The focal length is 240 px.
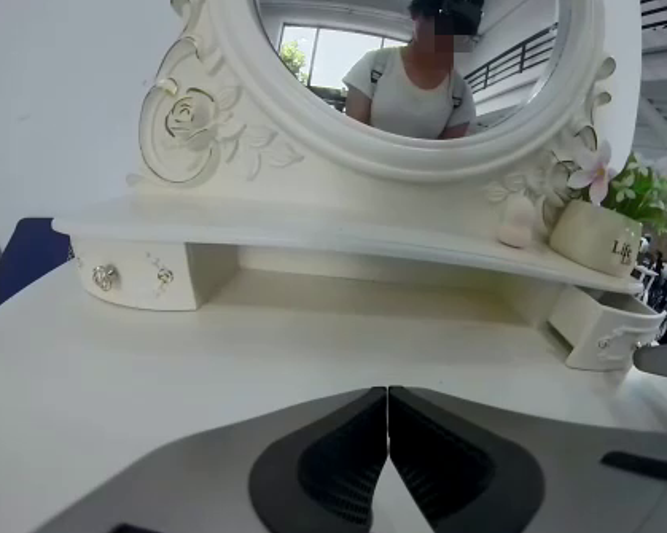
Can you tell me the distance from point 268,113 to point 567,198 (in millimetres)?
391

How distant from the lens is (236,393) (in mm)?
159

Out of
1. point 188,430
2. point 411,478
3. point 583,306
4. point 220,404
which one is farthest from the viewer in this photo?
point 583,306

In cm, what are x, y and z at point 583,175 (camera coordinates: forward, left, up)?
(17.5, -27.6, 10.9)

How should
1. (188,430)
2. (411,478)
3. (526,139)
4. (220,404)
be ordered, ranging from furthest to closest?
(526,139)
(220,404)
(188,430)
(411,478)

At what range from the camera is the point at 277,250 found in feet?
1.033

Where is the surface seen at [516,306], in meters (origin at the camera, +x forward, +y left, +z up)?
(0.262, -0.242, -0.054)

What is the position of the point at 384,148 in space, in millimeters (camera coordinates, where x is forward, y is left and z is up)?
(246, -52, 130)

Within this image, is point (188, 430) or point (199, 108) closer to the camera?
point (188, 430)

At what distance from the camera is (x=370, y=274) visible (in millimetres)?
314

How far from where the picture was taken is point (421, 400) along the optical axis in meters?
0.083

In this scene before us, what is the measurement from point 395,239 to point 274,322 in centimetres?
13.8

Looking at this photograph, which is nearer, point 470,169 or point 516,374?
point 516,374

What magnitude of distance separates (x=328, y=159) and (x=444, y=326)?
0.754 ft

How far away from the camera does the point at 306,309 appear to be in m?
0.255

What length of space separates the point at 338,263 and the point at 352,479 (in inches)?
10.01

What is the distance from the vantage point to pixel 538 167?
0.786 feet

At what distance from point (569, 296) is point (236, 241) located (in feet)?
1.121

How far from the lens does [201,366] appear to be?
17.7cm

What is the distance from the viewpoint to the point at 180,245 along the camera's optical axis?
0.205m

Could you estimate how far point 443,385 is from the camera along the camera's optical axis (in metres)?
0.166

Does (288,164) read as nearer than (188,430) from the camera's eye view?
No

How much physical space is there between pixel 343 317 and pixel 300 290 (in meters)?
0.069
